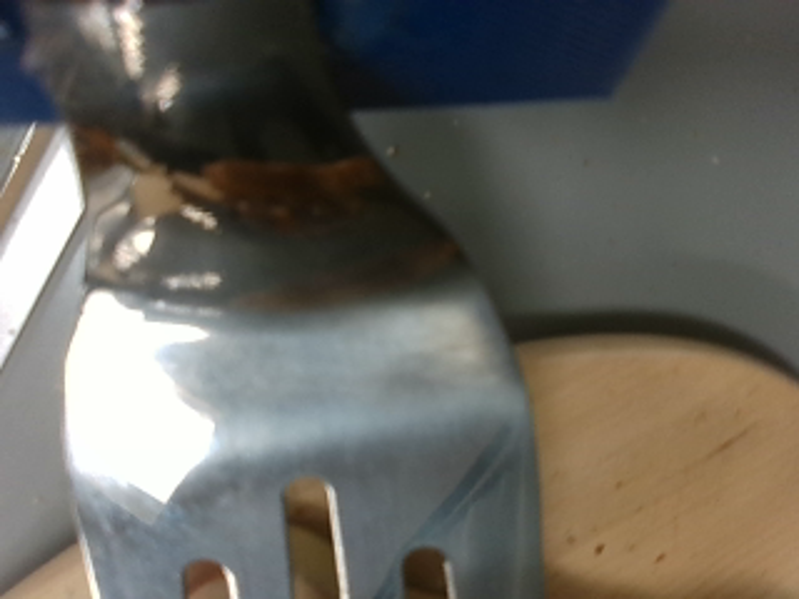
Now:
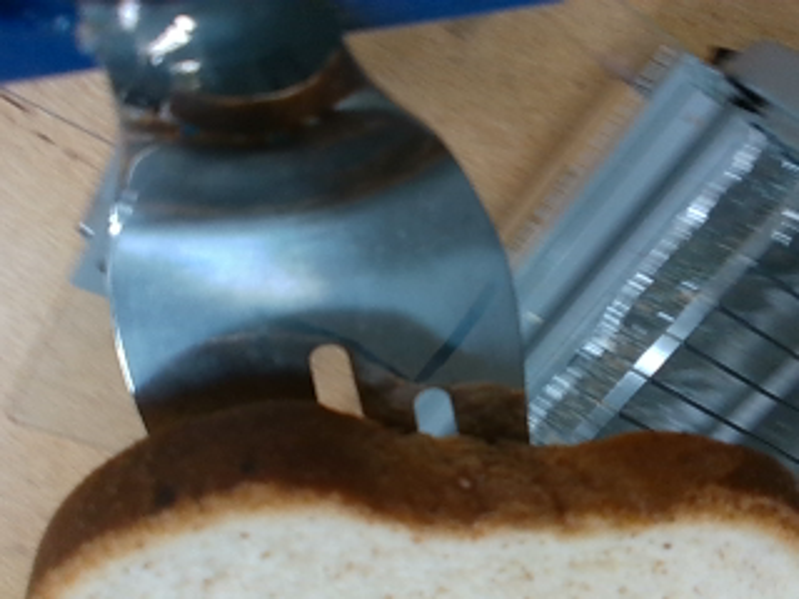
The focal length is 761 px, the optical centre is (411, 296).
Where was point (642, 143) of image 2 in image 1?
out of view
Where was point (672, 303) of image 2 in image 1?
out of view
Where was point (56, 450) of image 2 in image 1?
out of view
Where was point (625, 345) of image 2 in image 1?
out of view
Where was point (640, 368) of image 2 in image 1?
out of view
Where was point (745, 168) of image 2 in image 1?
out of view
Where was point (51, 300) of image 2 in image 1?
out of view
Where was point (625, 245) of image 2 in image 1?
out of view
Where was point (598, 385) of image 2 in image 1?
out of view
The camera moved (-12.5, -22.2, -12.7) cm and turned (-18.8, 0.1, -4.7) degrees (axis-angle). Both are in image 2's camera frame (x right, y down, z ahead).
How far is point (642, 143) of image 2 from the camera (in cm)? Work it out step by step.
Same point in image 1: out of view, so can't triangulate
Estimated depth ≈ 30.0 cm
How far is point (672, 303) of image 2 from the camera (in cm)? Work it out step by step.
Same point in image 1: out of view, so can't triangulate
Estimated depth ≈ 30.6 cm
